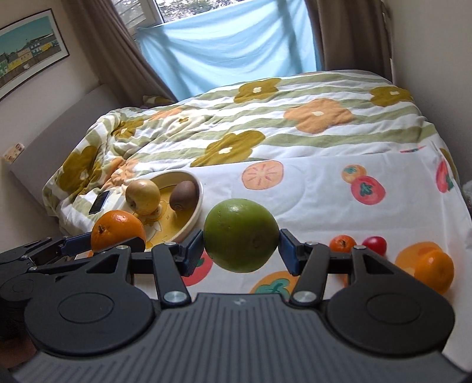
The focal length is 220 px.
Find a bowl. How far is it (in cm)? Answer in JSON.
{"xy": [198, 206], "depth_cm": 35.1}
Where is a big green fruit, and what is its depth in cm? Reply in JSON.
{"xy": [240, 236], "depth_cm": 11.8}
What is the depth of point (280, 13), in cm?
115.9
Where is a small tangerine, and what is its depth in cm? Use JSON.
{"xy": [342, 244], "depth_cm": 23.9}
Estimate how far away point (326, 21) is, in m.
0.998
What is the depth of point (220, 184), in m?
0.433
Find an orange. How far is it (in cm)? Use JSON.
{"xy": [118, 231], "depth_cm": 17.9}
